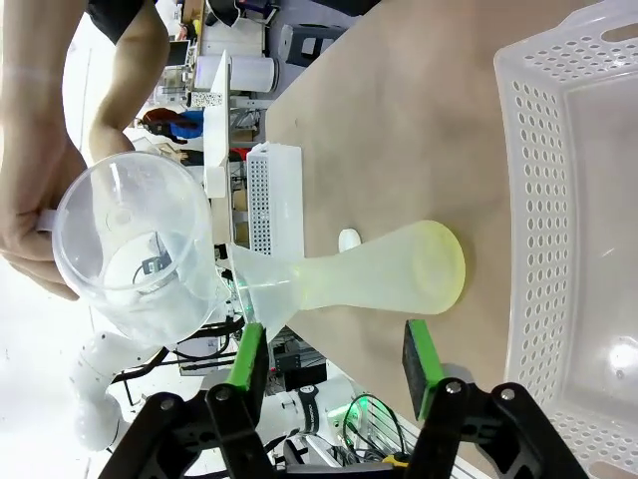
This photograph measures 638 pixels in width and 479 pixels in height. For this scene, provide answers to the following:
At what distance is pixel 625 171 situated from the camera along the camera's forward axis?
190mm

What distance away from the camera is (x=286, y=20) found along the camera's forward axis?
300.6 cm

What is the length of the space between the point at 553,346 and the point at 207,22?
12.916 feet

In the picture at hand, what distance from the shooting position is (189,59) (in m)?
3.165

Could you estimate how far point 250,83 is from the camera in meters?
3.273

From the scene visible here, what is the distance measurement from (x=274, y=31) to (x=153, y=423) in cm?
396.0

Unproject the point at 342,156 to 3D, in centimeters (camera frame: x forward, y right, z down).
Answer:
(58.3, 3.5, -14.5)

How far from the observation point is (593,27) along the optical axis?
0.137 meters

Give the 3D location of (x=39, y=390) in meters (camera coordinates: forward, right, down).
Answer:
(3.473, -3.776, 1.966)

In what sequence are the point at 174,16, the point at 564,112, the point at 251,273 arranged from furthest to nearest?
the point at 174,16, the point at 251,273, the point at 564,112

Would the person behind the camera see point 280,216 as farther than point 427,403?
Yes

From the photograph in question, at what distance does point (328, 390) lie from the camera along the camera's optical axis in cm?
87.8

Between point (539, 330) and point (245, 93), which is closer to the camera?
point (539, 330)

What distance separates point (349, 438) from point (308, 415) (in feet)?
0.434

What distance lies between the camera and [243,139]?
414.5cm

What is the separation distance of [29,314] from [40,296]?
31.2 cm

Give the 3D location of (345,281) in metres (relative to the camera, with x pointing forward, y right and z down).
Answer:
(0.316, 0.021, 0.033)

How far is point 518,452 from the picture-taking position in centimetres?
7.5

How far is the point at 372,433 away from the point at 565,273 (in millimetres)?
738

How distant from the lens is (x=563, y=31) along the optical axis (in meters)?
0.152

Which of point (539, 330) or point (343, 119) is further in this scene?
point (343, 119)

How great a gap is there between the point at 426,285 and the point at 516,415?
0.859 feet

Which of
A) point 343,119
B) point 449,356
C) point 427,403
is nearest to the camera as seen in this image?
point 427,403
